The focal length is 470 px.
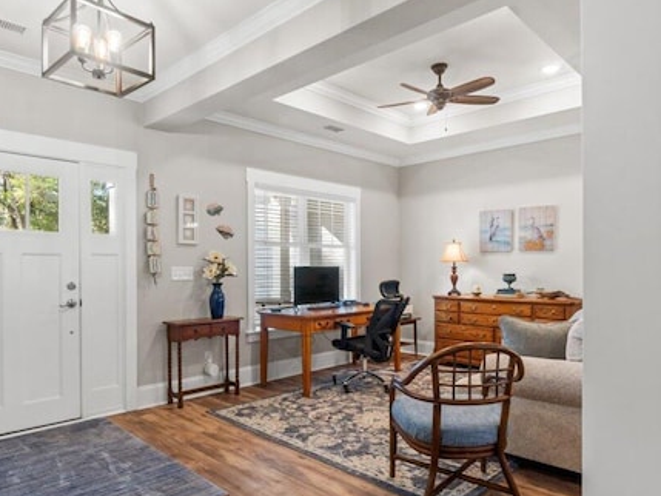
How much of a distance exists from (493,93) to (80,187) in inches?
162

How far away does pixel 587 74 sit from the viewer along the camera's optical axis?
5.82 ft

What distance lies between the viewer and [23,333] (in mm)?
3692

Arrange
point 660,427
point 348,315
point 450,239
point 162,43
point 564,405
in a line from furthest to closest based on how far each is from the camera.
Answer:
point 450,239 > point 348,315 > point 162,43 > point 564,405 > point 660,427

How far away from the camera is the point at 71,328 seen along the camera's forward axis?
3925 mm

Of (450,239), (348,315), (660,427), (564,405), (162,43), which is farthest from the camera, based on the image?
(450,239)

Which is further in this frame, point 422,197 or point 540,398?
point 422,197

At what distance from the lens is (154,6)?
122 inches

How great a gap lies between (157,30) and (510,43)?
2.72m

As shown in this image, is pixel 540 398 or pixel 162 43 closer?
pixel 540 398

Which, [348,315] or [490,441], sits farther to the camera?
[348,315]

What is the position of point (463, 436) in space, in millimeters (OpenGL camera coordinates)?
(653, -928, -2285)

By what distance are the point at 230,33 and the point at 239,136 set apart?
1754 millimetres

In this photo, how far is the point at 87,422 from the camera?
389 centimetres

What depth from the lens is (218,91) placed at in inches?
143

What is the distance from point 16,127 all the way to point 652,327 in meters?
4.29

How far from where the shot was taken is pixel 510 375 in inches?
90.7

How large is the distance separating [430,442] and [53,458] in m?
2.54

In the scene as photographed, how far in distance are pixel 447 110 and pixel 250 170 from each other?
238cm

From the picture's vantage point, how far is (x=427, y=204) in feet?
21.8

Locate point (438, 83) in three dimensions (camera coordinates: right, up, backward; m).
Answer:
(1.00, 1.51, -4.39)

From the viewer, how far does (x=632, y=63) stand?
1678 millimetres

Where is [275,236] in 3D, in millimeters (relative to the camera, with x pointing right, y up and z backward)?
(-635, 129, -5490)
